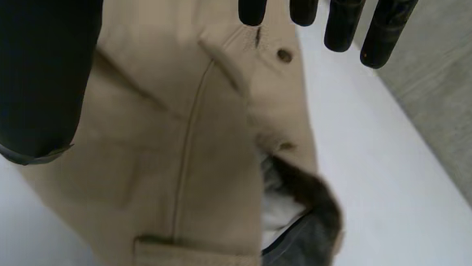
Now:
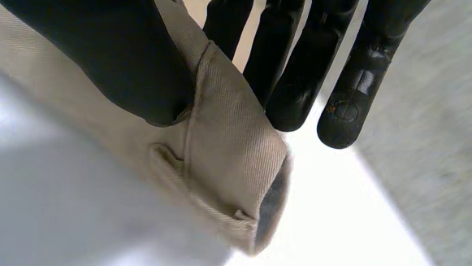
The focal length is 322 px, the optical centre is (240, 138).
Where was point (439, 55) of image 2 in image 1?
out of view
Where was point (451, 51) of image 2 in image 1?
out of view
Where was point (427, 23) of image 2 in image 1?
out of view
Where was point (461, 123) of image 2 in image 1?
out of view
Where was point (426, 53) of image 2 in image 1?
out of view
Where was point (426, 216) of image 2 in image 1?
out of view
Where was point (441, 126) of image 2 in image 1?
out of view
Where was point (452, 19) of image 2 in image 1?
out of view
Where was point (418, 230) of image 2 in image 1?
out of view
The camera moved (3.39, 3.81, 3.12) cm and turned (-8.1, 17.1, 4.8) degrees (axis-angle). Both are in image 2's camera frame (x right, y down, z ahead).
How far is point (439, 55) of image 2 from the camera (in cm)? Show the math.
Match in image 1: out of view, so can't triangulate
Estimated depth ≈ 52.1 cm
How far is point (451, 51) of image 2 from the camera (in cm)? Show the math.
Match in image 1: out of view, so can't triangulate
Estimated depth ≈ 51.3 cm
